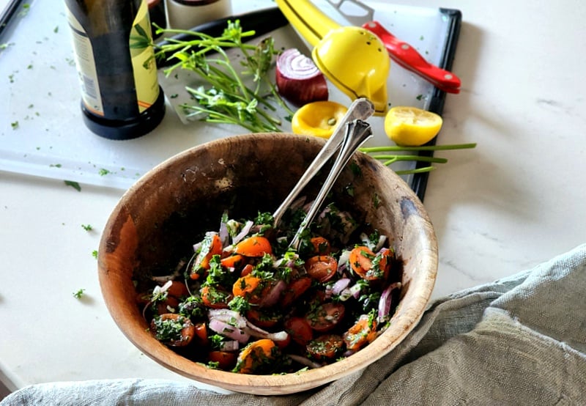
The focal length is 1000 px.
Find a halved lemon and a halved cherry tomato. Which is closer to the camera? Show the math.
Halved lemon: at (412, 125), depth ≈ 101.2 cm
Halved cherry tomato: at (182, 334), depth ≈ 78.5 cm
Depths: 78.5 < 101.2
Answer: halved cherry tomato
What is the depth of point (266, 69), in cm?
111.9
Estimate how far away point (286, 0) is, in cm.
115.0
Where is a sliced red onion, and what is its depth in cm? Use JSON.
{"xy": [299, 78], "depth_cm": 107.0}
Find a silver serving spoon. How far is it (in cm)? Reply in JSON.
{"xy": [327, 151], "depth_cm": 86.0}
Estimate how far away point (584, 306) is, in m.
0.851
